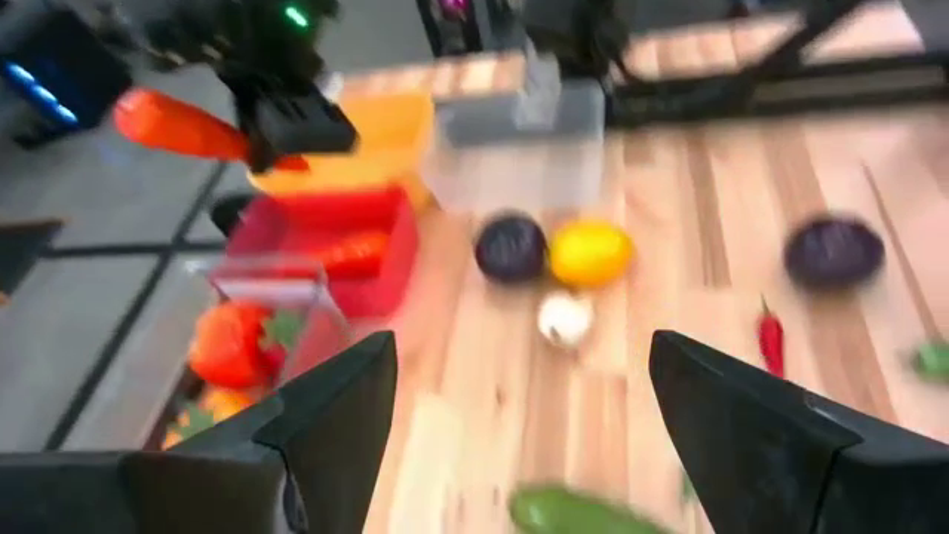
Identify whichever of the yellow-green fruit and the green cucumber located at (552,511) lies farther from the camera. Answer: the yellow-green fruit
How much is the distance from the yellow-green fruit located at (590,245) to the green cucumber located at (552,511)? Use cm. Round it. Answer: 21 cm
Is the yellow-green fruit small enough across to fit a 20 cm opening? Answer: yep
